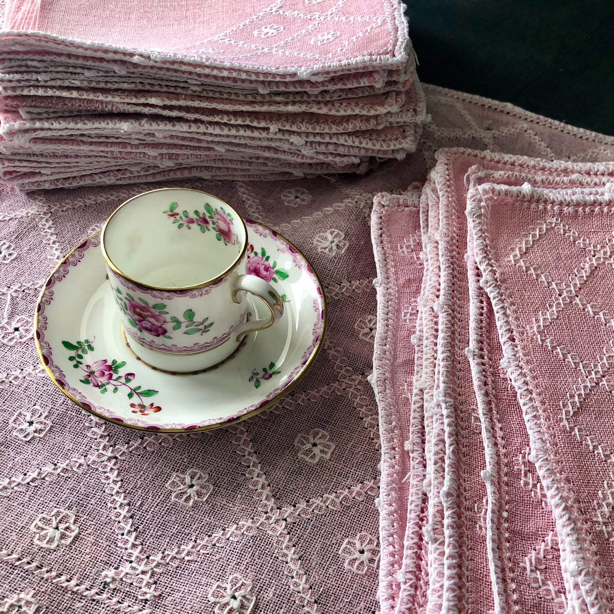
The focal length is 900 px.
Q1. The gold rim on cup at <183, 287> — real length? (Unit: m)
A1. 0.055 m

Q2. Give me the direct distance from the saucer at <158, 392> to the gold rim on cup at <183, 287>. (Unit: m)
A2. 0.048 m

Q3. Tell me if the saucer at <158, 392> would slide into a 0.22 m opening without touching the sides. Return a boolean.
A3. true

